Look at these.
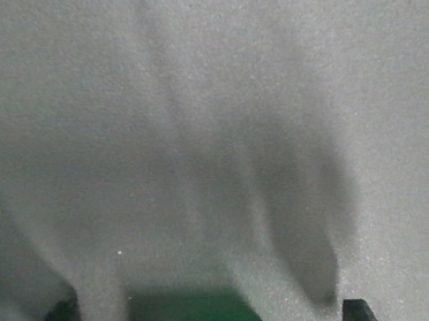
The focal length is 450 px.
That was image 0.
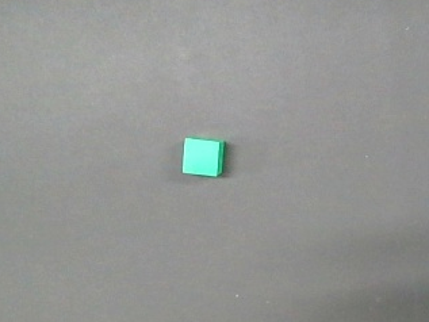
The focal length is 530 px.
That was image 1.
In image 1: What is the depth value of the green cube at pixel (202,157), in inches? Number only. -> 21.6
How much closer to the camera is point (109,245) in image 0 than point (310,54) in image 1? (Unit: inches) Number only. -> 15.8
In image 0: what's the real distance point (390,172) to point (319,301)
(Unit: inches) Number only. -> 2.0
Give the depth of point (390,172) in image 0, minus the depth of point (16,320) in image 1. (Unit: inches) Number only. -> -19.2
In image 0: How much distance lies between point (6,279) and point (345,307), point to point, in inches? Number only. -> 4.3
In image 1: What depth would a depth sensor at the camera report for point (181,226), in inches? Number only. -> 23.1
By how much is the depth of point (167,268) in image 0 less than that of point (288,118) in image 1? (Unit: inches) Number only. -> 16.1
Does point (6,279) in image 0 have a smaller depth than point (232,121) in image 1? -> yes
